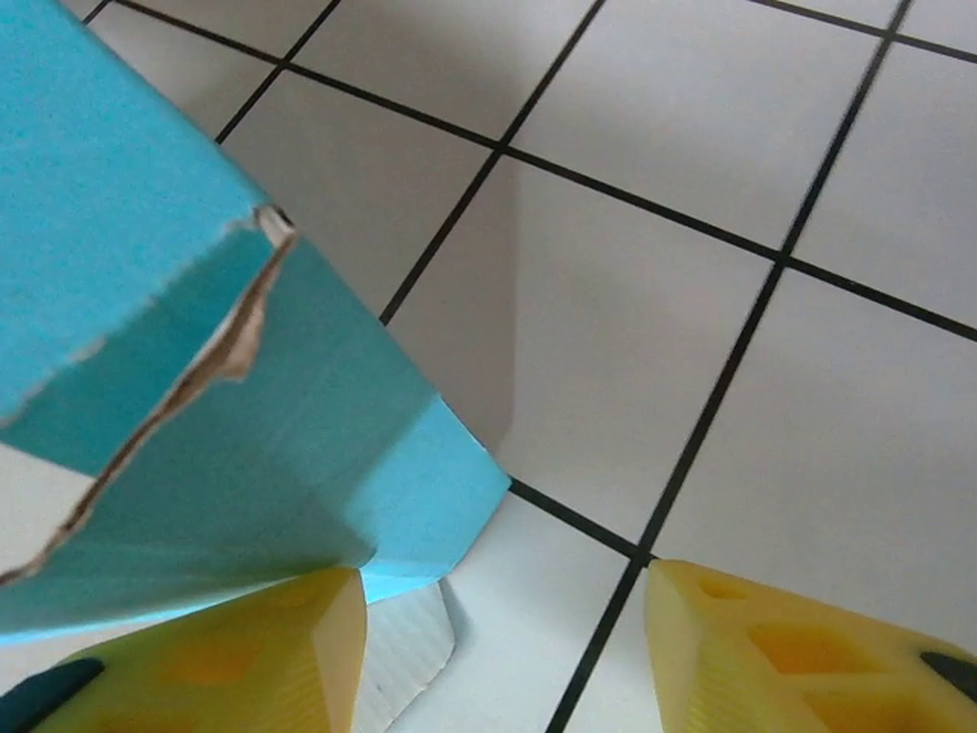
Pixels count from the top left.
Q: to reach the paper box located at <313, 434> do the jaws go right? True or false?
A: false
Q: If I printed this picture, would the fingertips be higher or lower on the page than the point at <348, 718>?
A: higher
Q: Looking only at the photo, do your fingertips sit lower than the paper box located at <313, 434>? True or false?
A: true
